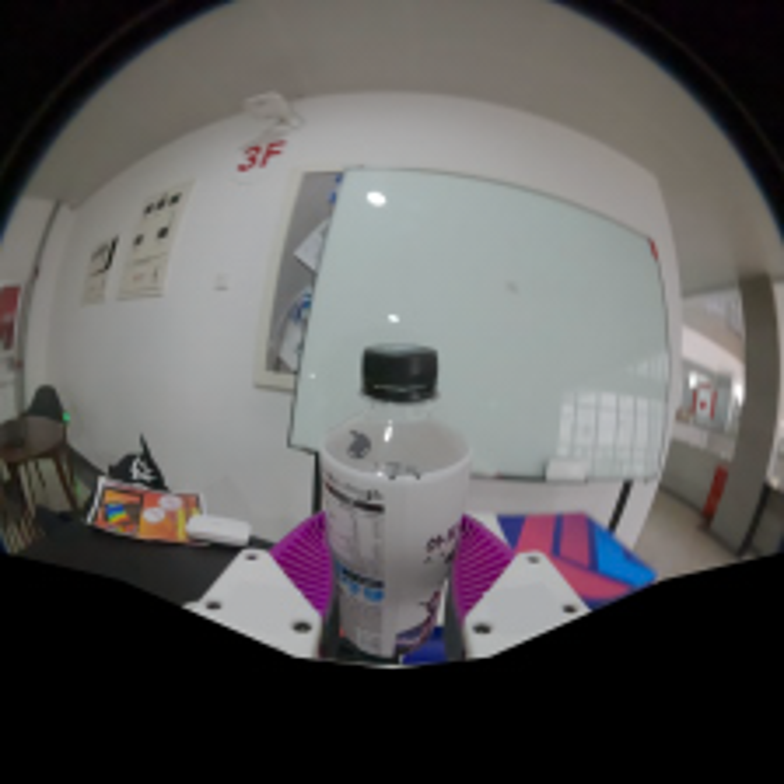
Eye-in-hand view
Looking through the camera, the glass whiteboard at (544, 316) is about 755 millimetres away.
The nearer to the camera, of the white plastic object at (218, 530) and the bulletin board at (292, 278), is the white plastic object.
